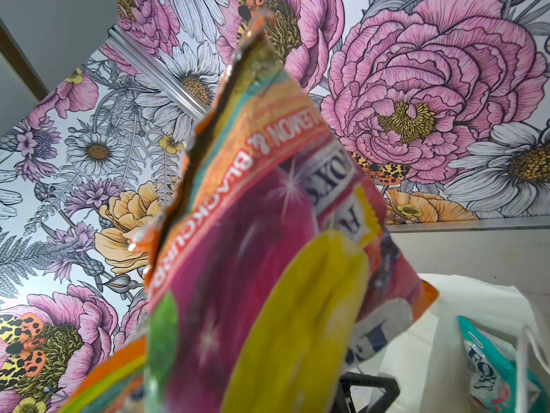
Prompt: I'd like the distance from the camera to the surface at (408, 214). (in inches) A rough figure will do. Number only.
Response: 27

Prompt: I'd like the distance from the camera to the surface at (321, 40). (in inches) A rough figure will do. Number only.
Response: 17

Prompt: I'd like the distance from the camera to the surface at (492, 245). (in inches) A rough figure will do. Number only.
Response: 20

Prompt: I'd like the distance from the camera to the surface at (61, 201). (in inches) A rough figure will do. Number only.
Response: 23

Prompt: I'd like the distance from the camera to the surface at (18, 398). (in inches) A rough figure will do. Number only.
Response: 19

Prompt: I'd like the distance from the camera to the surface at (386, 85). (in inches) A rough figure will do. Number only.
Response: 17

